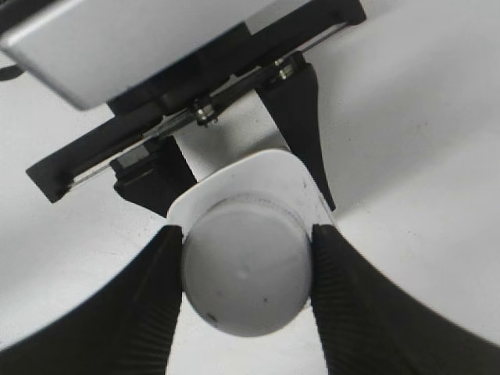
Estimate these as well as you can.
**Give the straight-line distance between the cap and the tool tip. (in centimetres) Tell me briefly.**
Straight-line range from the fingertips to the cap: 1.8 cm.

